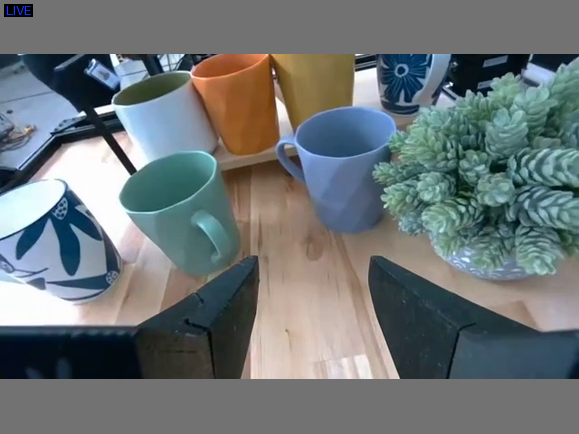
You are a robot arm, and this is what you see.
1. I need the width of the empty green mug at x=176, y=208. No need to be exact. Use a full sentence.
The real-world width of the empty green mug at x=176, y=208 is close to 8 centimetres.
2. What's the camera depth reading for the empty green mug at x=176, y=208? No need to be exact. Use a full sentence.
The picture puts the empty green mug at x=176, y=208 at a depth of 23 centimetres.
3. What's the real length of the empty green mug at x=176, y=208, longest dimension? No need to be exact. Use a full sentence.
In the real world, the longest dimension of the empty green mug at x=176, y=208 is about 12 centimetres.
